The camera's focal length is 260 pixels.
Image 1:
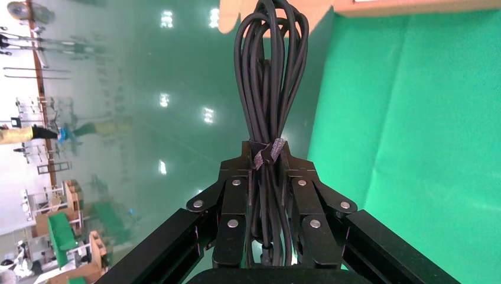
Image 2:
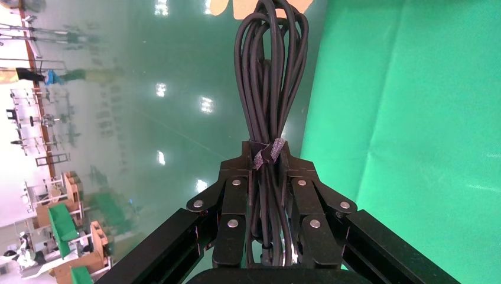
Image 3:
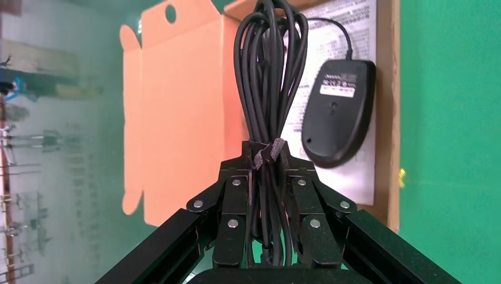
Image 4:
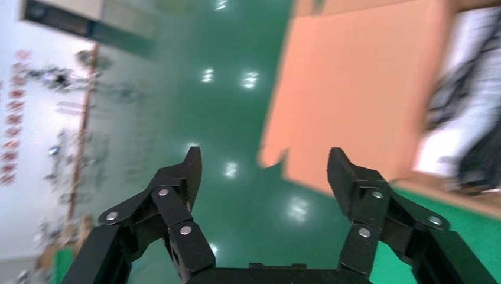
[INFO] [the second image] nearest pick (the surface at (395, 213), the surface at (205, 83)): The surface at (395, 213).
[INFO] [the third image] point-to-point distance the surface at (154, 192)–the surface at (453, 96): 37.9 cm.
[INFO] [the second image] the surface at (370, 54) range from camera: 35.1 cm.
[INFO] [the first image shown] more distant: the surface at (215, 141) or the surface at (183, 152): The surface at (183, 152).
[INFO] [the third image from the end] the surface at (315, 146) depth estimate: 44.2 cm.
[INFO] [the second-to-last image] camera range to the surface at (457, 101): 19.6 cm.
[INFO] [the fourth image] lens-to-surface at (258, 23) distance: 54.7 cm.
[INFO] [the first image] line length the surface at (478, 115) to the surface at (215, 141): 46.6 cm.
